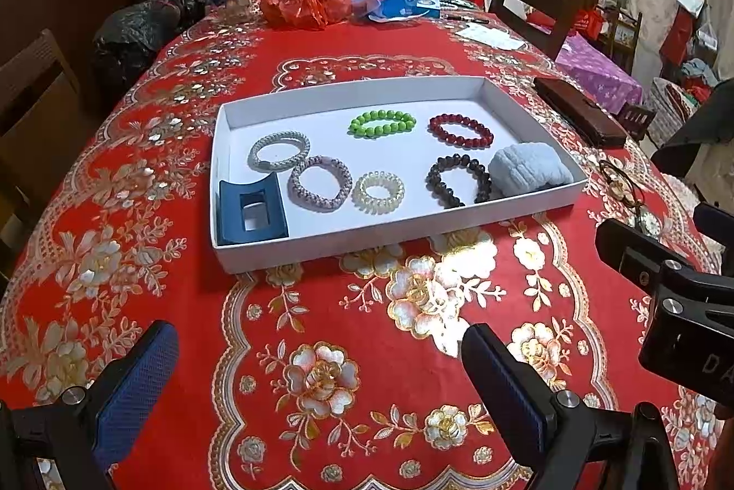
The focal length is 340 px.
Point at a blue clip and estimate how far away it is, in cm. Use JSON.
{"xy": [234, 198], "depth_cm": 25.9}
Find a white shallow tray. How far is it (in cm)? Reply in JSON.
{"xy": [319, 113], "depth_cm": 38.0}
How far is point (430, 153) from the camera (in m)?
0.322
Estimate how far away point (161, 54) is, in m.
0.615
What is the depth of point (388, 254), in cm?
25.3
